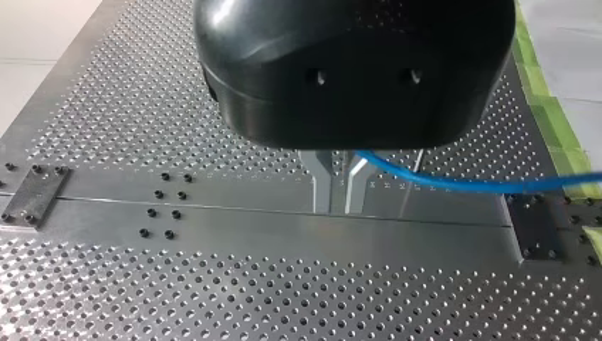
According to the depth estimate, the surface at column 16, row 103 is 675 mm from the camera.
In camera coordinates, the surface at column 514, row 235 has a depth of 527 mm.
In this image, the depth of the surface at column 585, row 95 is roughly 709 mm.
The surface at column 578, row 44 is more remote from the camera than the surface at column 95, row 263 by 329 mm.
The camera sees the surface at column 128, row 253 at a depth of 503 mm.
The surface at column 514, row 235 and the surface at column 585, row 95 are 344 mm apart.
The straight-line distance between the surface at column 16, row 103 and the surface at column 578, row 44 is 993 mm.
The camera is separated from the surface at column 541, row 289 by 483 mm.
